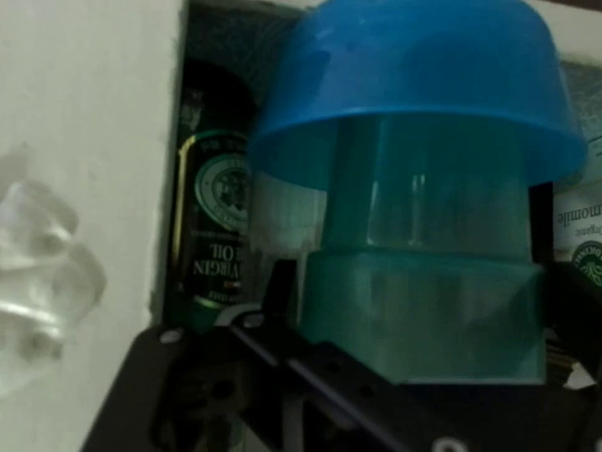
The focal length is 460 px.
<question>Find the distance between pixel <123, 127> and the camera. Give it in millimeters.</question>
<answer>122</answer>
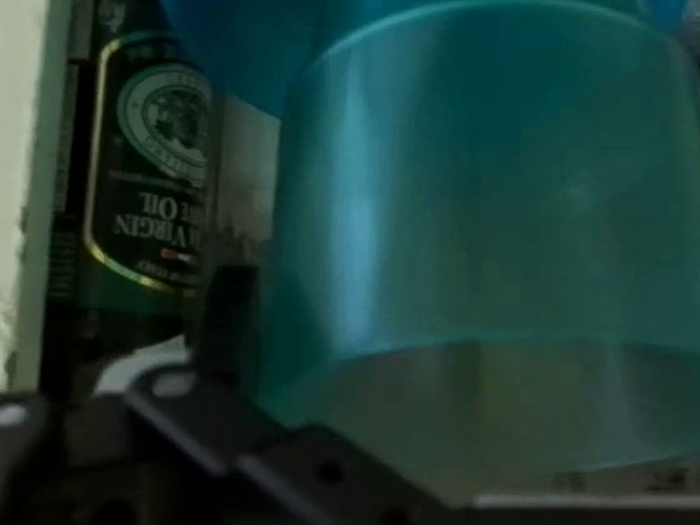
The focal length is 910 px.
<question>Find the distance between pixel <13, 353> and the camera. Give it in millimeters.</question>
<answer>182</answer>
